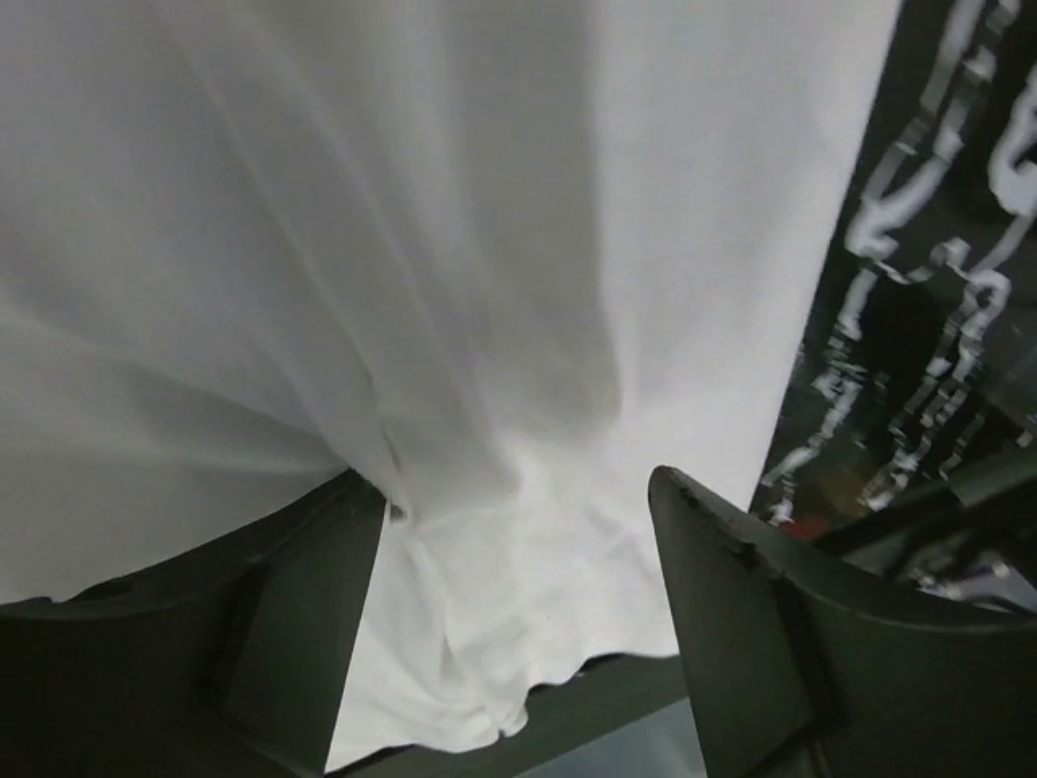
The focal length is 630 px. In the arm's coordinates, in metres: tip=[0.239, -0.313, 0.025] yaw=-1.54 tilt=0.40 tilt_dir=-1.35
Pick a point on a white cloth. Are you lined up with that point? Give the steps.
White cloth: at (483, 255)
Going straight down, the gripper lands at: (500, 452)
Offset right in the picture: about 0.000 m
Offset up in the picture: about 0.051 m
Picture right, in the arm's axes = (cos(yaw), sin(yaw)) = (cos(-1.54), sin(-1.54)) = (0.031, -1.000)
Picture up, in the arm's axes = (-sin(yaw), cos(yaw)) = (1.000, 0.031)
Move = offset right * picture right + offset up * picture up = 0.000 * (0.031, -1.000) + 0.051 * (1.000, 0.031) = (0.051, 0.002) m
Goal = tip + move = (0.239, -0.313) + (0.051, 0.002) = (0.290, -0.311) m
Distance to move = sqrt(0.051^2 + 0.002^2) = 0.051 m
Lined up (within 0.02 m)? 0.051 >= 0.02, so no
